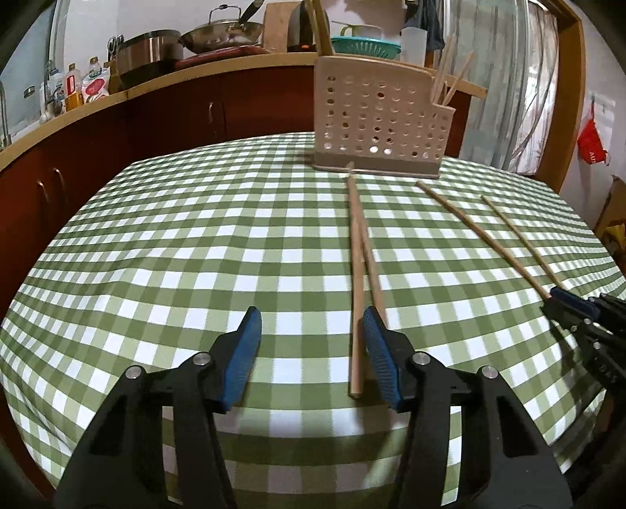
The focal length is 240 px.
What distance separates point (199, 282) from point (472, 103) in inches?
70.32

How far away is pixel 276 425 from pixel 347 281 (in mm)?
100

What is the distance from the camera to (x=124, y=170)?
0.348 meters

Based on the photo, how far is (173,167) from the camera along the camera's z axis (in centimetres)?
32.5

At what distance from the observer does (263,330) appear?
0.131m

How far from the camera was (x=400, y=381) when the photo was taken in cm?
6.9

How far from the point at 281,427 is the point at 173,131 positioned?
0.814 m

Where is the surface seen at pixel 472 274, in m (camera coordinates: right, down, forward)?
(0.130, 0.018, 0.164)

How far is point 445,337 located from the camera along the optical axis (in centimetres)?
12.5

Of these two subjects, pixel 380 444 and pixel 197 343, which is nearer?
pixel 380 444

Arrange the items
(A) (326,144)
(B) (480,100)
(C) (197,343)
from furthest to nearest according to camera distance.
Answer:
(B) (480,100) > (A) (326,144) > (C) (197,343)

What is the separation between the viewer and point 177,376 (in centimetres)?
6.3

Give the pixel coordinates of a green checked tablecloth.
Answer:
(195, 255)

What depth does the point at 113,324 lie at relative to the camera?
0.119m

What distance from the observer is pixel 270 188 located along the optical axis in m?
0.257

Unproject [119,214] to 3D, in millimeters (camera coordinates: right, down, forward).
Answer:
(-240, -48, 227)

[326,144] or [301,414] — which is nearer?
[301,414]

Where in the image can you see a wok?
(220, 33)

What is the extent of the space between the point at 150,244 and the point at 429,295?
232 mm
